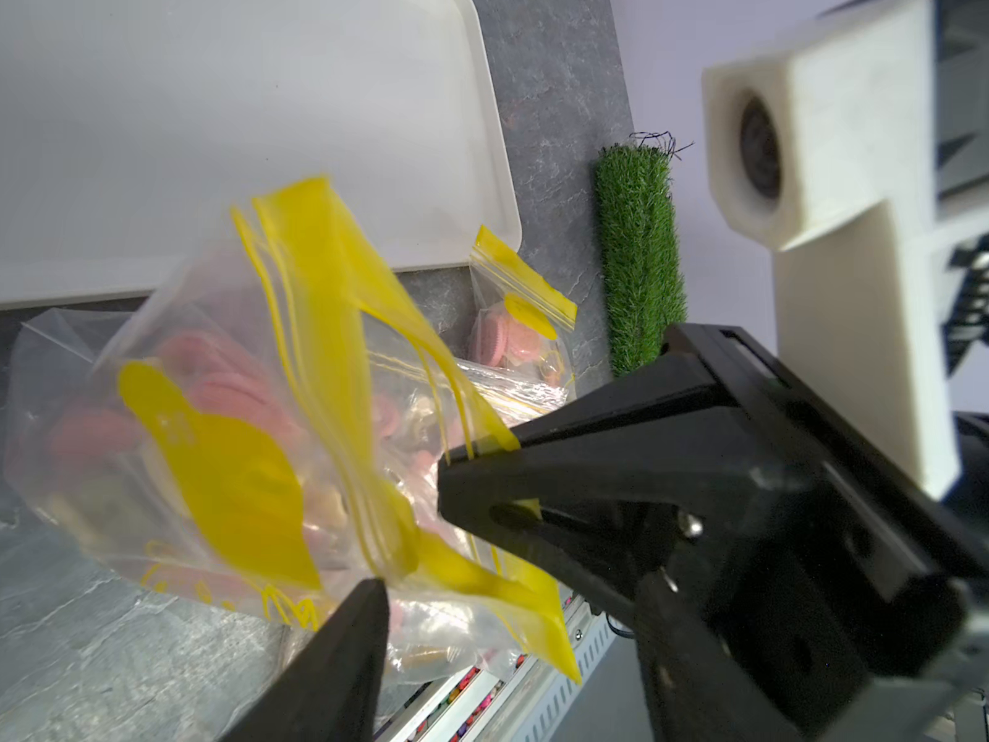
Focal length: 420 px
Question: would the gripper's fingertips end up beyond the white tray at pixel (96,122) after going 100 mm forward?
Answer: No

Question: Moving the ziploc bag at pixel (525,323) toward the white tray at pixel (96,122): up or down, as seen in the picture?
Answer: up

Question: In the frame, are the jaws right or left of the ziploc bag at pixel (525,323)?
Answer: left

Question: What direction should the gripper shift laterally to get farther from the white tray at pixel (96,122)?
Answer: right

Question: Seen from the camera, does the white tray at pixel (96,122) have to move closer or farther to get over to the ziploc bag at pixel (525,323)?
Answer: farther

